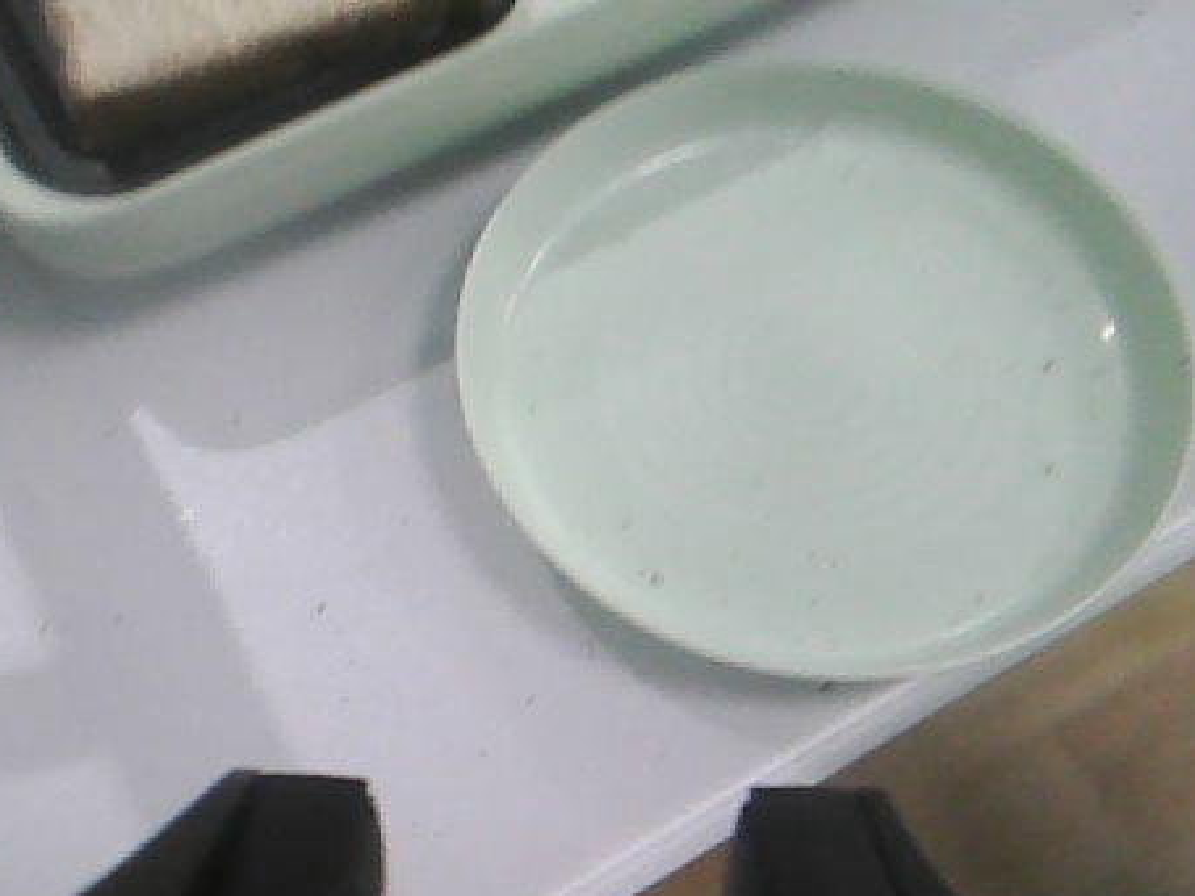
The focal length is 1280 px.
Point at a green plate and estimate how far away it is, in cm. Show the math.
Location: (825, 361)
Endpoints: (460, 371), (1191, 371)
Apparent span = 1191 - 460 = 731 px
True span ~ 18.3 cm
Distance from the camera = focal length * true span / apparent span = 1280 * 18.3 / 731 = 32.0 cm
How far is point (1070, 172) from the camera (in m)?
0.346
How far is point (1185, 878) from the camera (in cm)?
106.5
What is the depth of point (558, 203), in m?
0.355
